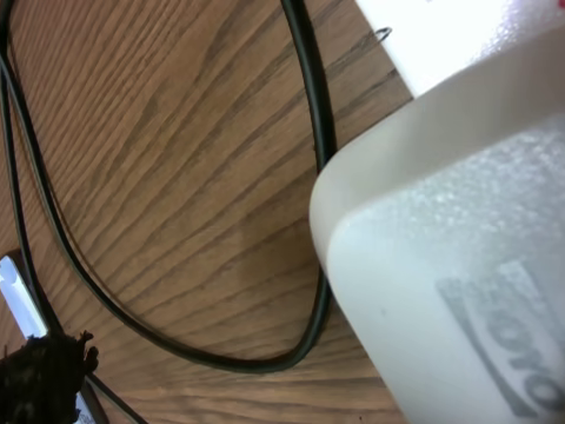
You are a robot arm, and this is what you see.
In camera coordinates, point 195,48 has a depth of 4.9 inches.
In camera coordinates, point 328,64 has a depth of 4.0 inches.
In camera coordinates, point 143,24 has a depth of 5.3 inches.
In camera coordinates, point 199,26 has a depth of 4.7 inches.
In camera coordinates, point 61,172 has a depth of 8.1 inches.
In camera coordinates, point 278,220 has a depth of 5.1 inches.
